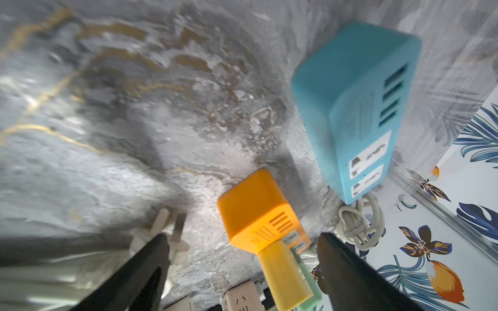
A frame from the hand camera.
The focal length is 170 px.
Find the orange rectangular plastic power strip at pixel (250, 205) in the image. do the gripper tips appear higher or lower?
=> lower
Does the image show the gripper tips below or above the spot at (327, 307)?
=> above
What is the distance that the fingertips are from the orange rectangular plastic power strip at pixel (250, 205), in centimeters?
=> ~3.2 cm
